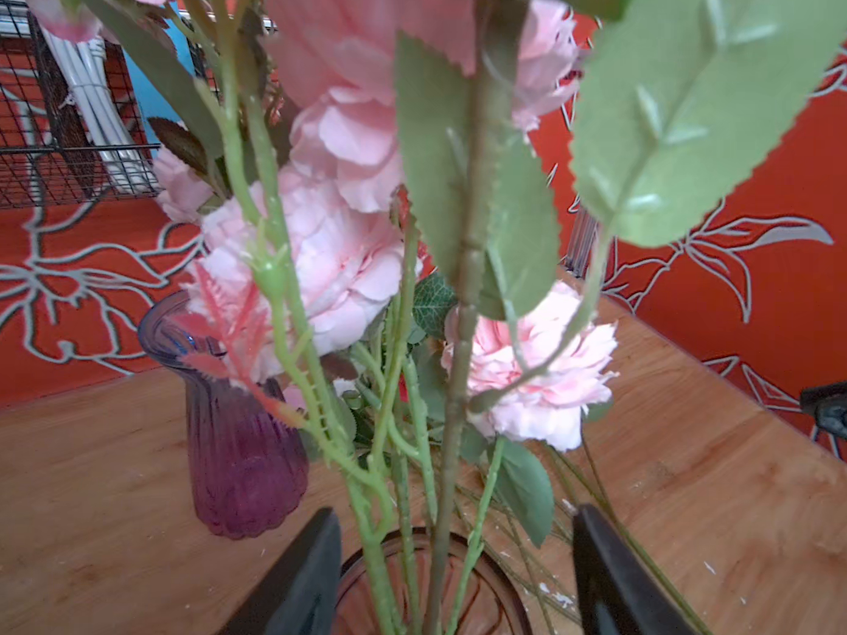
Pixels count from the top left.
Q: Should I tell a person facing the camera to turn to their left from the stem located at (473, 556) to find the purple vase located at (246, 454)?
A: no
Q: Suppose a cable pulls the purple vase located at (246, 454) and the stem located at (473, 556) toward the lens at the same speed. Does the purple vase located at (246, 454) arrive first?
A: no
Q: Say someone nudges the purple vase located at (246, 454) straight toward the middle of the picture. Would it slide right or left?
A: right
